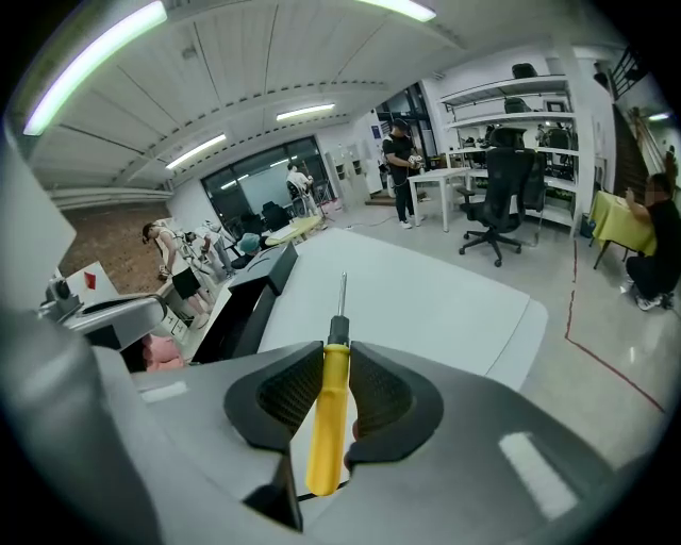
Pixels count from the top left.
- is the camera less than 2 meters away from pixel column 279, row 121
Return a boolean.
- False
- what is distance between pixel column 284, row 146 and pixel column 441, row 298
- About 5.5 meters.
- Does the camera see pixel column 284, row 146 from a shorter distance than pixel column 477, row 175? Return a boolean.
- False
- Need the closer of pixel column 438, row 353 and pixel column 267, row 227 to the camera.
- Pixel column 438, row 353.
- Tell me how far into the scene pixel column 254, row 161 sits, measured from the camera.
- About 3.8 meters.
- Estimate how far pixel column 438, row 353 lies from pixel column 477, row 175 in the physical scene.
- About 2.9 meters.
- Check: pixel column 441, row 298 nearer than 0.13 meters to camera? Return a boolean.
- False
